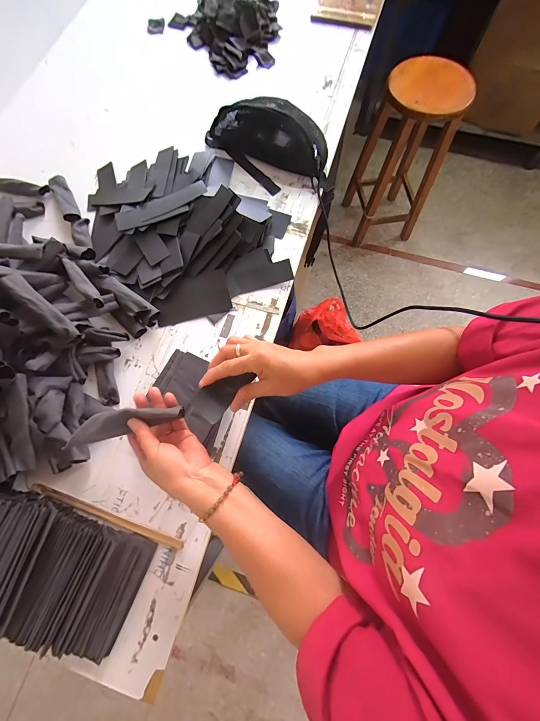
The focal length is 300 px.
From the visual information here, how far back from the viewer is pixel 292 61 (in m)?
0.79

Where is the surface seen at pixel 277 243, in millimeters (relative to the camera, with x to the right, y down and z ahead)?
(17, -251, 640)

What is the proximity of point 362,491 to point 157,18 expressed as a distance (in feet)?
4.25

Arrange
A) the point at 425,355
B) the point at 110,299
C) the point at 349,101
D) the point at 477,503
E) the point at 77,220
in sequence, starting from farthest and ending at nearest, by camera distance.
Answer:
the point at 349,101
the point at 77,220
the point at 110,299
the point at 425,355
the point at 477,503

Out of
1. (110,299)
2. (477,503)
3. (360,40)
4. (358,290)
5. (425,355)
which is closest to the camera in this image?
(477,503)

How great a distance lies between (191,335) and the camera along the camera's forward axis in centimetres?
57.8

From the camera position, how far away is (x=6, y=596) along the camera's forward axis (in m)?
0.39

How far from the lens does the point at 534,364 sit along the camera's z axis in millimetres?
268

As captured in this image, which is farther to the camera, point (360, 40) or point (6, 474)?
point (360, 40)

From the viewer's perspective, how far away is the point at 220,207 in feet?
1.93

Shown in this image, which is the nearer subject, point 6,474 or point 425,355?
point 425,355

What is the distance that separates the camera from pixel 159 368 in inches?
22.19

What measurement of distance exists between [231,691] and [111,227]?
149.1 cm

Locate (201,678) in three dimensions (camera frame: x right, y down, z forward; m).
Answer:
(-0.239, 1.106, 1.038)

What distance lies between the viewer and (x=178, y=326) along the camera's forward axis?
0.58 metres

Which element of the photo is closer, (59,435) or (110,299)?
(59,435)

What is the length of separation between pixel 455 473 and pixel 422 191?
1.34m

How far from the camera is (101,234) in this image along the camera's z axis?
2.111 ft

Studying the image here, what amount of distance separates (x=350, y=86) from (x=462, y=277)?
102.9 centimetres

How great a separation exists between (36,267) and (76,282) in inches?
3.95

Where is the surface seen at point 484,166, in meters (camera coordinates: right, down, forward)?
(1.133, -1.025, 1.574)

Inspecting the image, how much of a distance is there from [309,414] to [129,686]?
0.49 m

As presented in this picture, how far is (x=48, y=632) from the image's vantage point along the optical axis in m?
0.41
